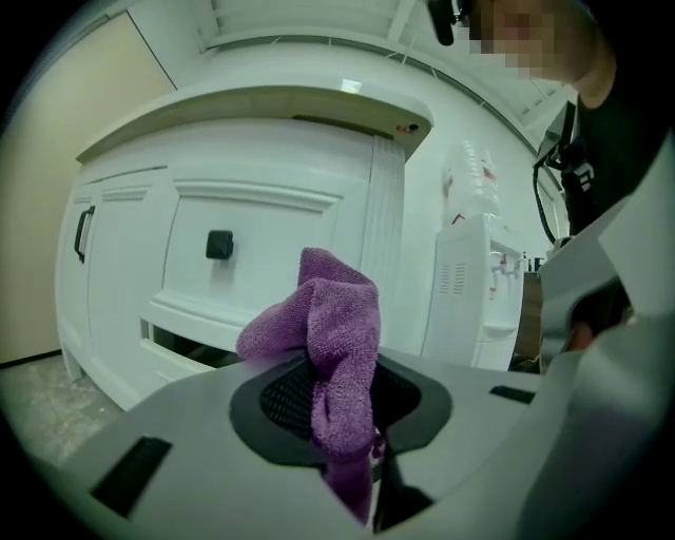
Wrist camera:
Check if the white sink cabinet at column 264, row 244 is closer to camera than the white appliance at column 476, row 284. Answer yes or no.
yes
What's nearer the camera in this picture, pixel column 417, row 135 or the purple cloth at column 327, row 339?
the purple cloth at column 327, row 339
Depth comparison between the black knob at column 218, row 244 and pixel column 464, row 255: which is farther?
pixel column 464, row 255
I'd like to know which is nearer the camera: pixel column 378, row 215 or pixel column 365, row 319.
pixel column 365, row 319
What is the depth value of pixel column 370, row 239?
about 178 mm
